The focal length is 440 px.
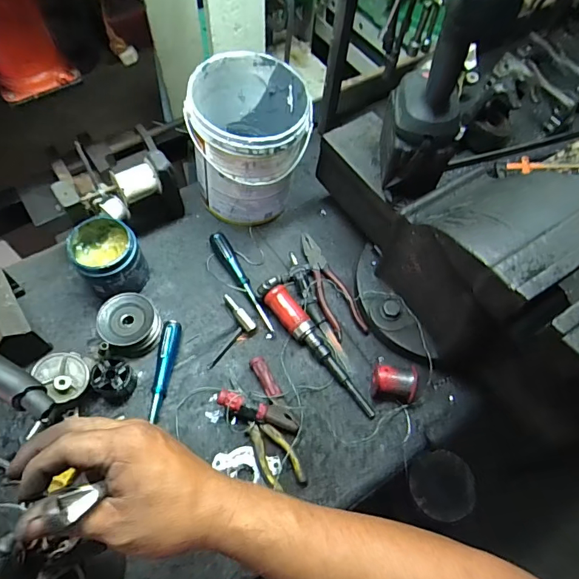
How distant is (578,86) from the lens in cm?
81.2

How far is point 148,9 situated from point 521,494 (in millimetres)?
1784

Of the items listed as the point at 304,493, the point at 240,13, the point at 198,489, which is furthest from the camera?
the point at 240,13

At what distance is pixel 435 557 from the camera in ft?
1.021

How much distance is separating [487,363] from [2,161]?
7.556 feet

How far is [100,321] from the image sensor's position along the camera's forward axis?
0.623 metres

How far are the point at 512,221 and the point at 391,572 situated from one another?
1.143 ft

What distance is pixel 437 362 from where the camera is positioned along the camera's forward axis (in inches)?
25.31

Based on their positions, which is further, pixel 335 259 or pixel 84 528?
pixel 335 259

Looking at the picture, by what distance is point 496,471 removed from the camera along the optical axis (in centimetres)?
155.9

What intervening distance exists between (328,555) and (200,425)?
0.341 m

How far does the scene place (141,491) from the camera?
0.951 feet

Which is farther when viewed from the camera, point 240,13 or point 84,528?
point 240,13

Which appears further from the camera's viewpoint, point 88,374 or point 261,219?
point 261,219

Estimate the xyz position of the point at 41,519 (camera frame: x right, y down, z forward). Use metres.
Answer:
(-0.145, 0.134, 0.259)

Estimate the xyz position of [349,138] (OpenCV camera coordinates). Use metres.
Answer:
(0.089, -0.225, 0.659)

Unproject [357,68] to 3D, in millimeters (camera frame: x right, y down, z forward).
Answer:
(163, -533, 1065)

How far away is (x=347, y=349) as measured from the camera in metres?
0.665

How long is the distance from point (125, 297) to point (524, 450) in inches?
51.61

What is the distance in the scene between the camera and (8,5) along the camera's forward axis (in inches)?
25.44

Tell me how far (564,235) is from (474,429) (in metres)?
1.232

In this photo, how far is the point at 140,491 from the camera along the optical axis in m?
0.290

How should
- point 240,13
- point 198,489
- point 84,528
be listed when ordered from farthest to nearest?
point 240,13 > point 198,489 > point 84,528
